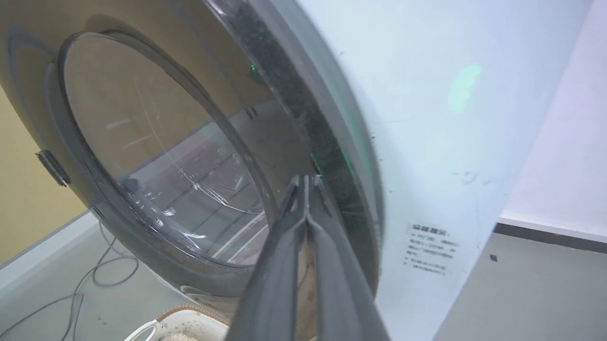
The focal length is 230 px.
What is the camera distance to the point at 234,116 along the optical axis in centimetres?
12.0

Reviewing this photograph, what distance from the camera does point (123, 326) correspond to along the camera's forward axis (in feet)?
1.92

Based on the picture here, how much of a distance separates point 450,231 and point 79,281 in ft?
3.43

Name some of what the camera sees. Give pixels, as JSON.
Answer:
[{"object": "washing machine door", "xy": [294, 104]}]

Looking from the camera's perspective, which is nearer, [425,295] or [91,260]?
[425,295]

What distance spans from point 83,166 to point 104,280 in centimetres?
61.8

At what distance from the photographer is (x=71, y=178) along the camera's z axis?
32.7cm

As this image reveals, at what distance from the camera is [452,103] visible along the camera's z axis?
0.10 meters

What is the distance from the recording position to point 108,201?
0.34 m

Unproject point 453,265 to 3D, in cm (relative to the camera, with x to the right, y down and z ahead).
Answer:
(10.4, 6.7, 15.9)

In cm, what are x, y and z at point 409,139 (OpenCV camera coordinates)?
(5.6, -1.6, 12.3)

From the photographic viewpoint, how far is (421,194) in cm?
13.8

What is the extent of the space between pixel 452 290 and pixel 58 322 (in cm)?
97.5

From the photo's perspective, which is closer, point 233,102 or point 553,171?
point 233,102

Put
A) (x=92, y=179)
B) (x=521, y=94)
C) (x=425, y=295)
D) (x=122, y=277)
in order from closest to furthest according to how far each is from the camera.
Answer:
(x=521, y=94), (x=425, y=295), (x=92, y=179), (x=122, y=277)

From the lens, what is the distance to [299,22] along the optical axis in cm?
10.1

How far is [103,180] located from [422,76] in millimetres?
425

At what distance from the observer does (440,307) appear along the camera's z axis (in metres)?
0.19
